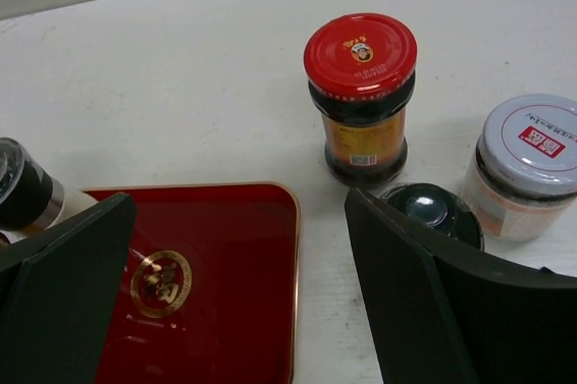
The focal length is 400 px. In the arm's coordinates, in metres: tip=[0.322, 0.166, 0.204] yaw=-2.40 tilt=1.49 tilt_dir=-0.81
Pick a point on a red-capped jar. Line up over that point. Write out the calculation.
Red-capped jar: at (360, 57)
Going straight down, the gripper lands at: (316, 311)
Offset right in the image ≈ 0.059 m
Offset up in the image ≈ 0.107 m
Image right, in the arm's axes = (cos(yaw), sin(yaw)) = (cos(-2.40), sin(-2.40)) = (-0.737, -0.675)
Image up, in the arm's axes = (-sin(yaw), cos(yaw)) = (0.675, -0.737)
Move = offset right × image right + offset up × image up = 0.059 × (-0.737, -0.675) + 0.107 × (0.675, -0.737) = (0.029, -0.119) m
New position = tip + move = (0.322, 0.166) + (0.029, -0.119) = (0.351, 0.047) m
Distance to move = √(0.029² + (-0.119)²) = 0.122 m
Already lined up (within 0.02 m)? 0.122 ≥ 0.02, so no
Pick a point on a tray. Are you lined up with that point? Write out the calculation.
Tray: at (204, 318)
Going straight down, the gripper lands at: (316, 311)
Offset right in the image ≈ -0.086 m
Offset up in the image ≈ 0.000 m
Image right, in the arm's axes = (cos(yaw), sin(yaw)) = (cos(-2.40), sin(-2.40)) = (-0.737, -0.675)
Image up, in the arm's axes = (-sin(yaw), cos(yaw)) = (0.675, -0.737)
Move = offset right × image right + offset up × image up = -0.086 × (-0.737, -0.675) + 0.000 × (0.675, -0.737) = (0.063, 0.058) m
New position = tip + move = (0.322, 0.166) + (0.063, 0.058) = (0.385, 0.224) m
Distance to move = √(0.063² + 0.058²) = 0.086 m
Lined up (within 0.02 m)? 0.086 ≥ 0.02, so no
